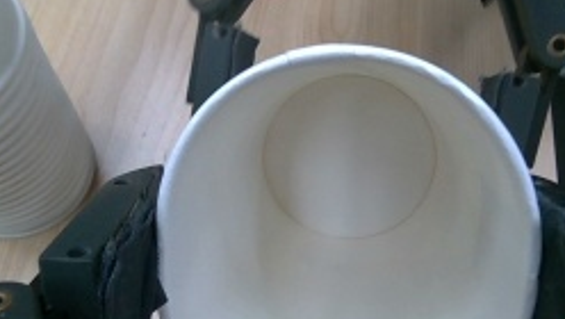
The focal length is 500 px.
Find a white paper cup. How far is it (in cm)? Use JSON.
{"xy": [351, 233], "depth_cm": 16.1}
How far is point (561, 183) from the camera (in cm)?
28.0
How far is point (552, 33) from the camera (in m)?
0.114
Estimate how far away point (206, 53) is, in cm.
13.0
